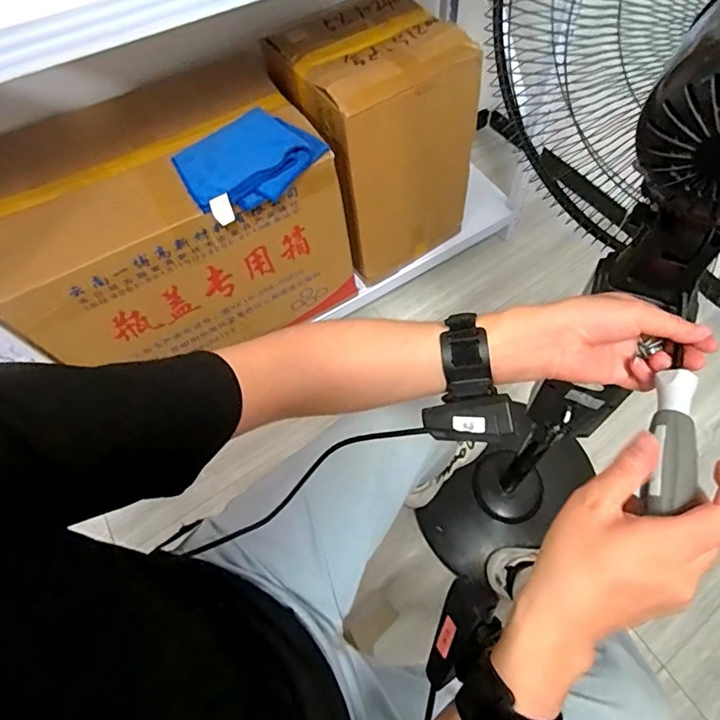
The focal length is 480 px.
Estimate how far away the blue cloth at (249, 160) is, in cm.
81.3
